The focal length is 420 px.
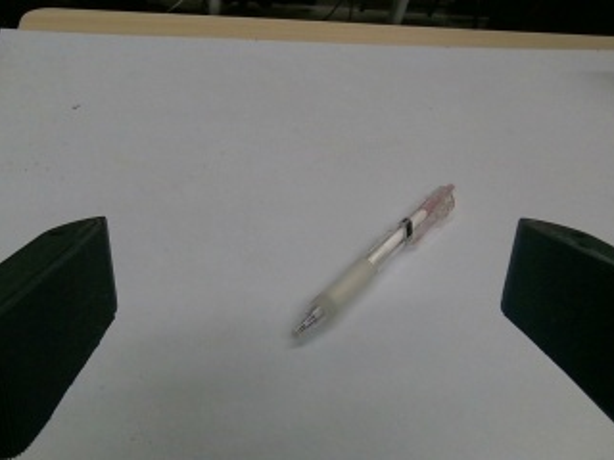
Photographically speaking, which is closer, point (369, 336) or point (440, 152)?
point (369, 336)

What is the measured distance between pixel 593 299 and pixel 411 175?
0.21 metres

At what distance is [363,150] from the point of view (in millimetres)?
286

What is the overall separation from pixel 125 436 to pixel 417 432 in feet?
0.37

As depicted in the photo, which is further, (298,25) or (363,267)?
(298,25)

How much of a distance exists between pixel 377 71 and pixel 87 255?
34.1 cm

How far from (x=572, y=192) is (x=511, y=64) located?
0.640 ft

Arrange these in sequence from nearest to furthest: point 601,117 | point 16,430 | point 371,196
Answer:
point 16,430 → point 371,196 → point 601,117

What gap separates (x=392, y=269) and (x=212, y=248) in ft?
0.31

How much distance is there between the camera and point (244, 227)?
0.22 meters

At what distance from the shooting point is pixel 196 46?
0.34 m

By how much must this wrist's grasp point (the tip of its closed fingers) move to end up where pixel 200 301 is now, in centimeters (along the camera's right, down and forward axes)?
(-5.2, 3.1, 7.5)

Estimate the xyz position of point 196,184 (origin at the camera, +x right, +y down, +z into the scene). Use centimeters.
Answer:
(-6.4, -2.6, 23.6)

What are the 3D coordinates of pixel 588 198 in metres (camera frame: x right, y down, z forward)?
(0.195, -0.022, 0.299)

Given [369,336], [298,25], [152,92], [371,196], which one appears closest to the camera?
[369,336]

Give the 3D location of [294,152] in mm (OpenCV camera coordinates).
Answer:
(-9, -51, 272)

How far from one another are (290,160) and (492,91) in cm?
22.7

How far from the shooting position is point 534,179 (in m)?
0.30

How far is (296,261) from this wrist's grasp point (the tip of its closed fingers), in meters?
0.10

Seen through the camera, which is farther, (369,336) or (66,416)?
(369,336)

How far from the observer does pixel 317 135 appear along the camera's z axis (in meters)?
0.29

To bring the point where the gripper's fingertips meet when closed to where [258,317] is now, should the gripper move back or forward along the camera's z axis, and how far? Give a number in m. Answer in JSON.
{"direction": "forward", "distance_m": 0.076}

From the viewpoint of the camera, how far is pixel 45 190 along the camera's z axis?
8.30 inches

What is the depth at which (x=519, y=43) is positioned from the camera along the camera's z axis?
1.753 feet

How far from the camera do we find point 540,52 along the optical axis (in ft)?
1.54

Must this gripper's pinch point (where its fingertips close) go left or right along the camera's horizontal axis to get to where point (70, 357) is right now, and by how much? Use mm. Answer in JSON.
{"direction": "left", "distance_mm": 45}

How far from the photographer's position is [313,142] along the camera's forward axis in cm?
28.2
